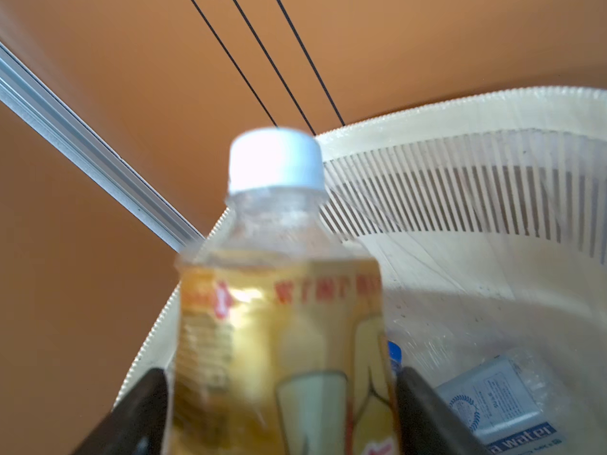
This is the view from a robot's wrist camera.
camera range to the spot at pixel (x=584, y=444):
27.4 centimetres
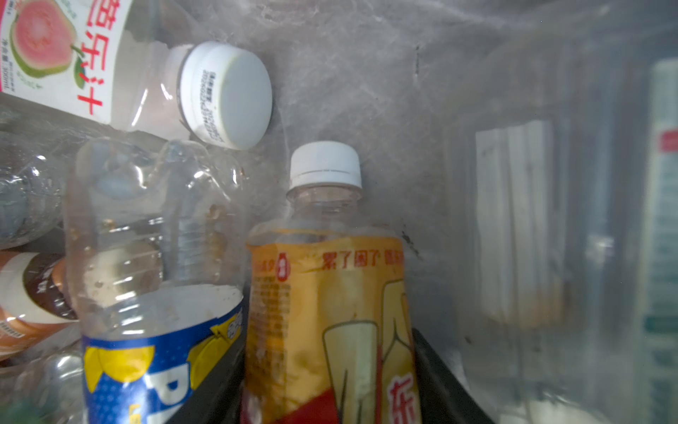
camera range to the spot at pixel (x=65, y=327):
13.5 centimetres
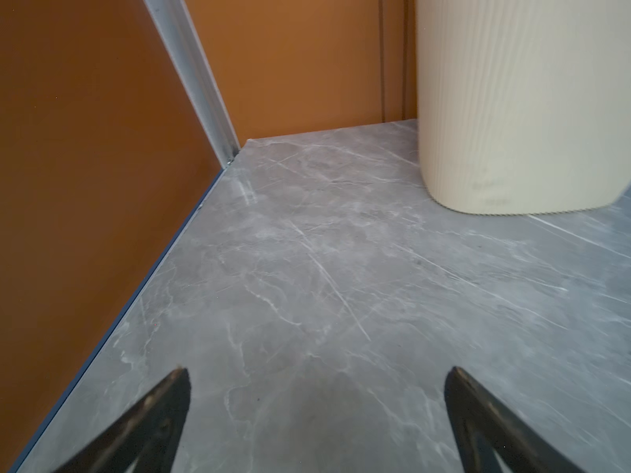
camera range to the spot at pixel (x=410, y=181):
36.6 centimetres
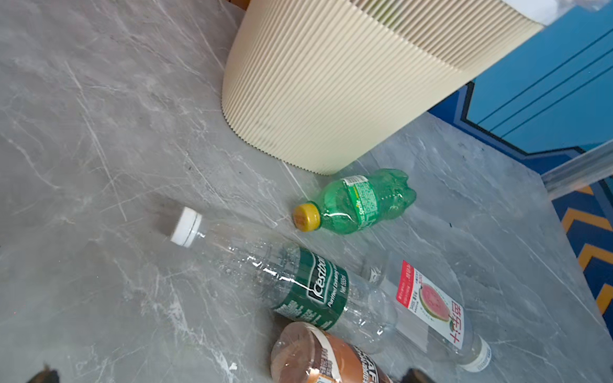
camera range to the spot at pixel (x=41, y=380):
7.6 centimetres
